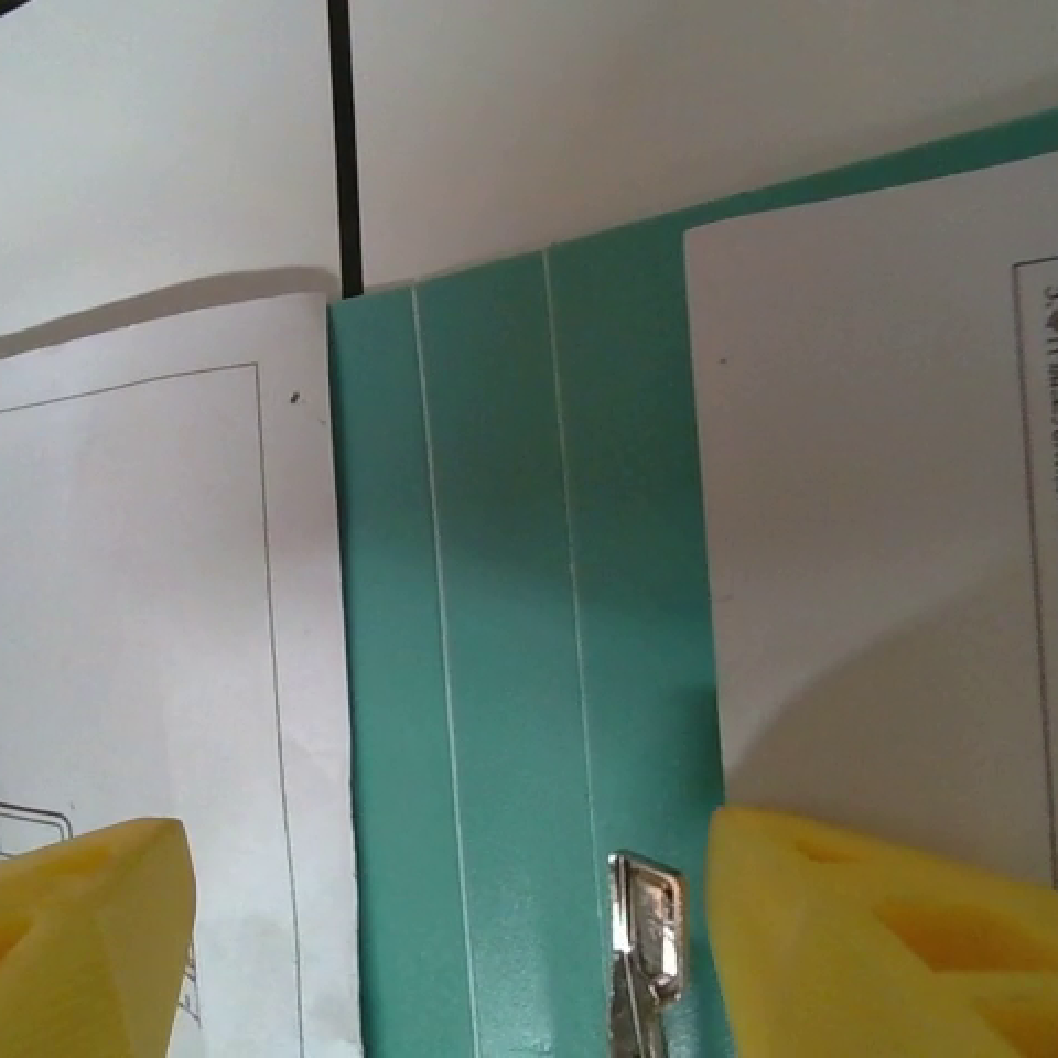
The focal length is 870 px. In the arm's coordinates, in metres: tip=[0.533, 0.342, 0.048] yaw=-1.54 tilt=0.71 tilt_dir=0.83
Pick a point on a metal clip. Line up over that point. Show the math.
Metal clip: pixel (646, 926)
Spot straight below the gripper: (544, 798)
Error right in the image ≈ 0.016 m
Error up in the image ≈ -0.010 m
Image right, in the arm's axes = (cos(yaw), sin(yaw)) = (cos(-1.54), sin(-1.54)) = (0.031, -1.000)
Image up, in the arm's axes = (-sin(yaw), cos(yaw)) = (1.000, 0.031)
Move = error right · image right + error up · image up = 0.016 · (0.031, -1.000) + (-0.010) · (1.000, 0.031) = (-0.010, -0.016) m
Goal = tip + move = (0.533, 0.342) + (-0.010, -0.016) = (0.523, 0.326) m
Length of the move = √((-0.010)² + (-0.016)²) = 0.019 m
Lined up before moving (within 0.02 m)? 0.019 < 0.02, so yes
